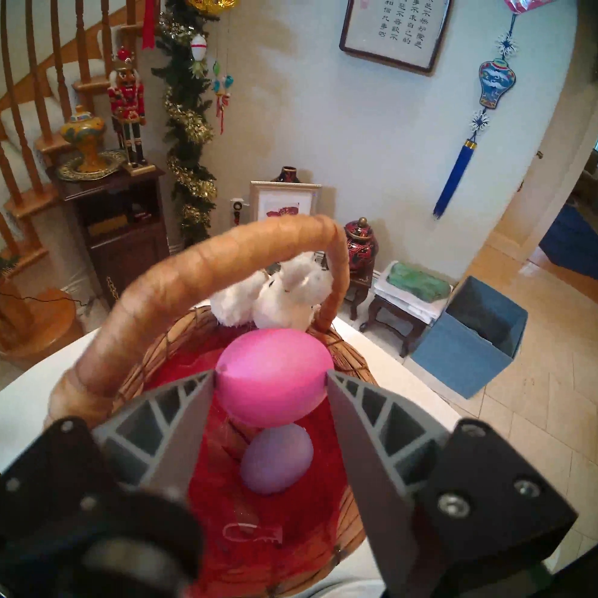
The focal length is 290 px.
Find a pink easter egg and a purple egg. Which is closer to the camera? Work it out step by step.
Pink easter egg: pixel (273, 375), depth ≈ 10.8 cm
Purple egg: pixel (275, 464), depth ≈ 17.9 cm
Compare the depths: 10.8 < 17.9
Answer: pink easter egg
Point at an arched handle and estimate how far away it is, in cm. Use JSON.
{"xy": [181, 271], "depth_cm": 6.9}
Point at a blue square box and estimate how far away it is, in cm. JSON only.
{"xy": [470, 338], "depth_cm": 108.0}
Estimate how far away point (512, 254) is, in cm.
213.3
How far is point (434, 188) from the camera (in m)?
1.174
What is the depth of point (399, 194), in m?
1.269
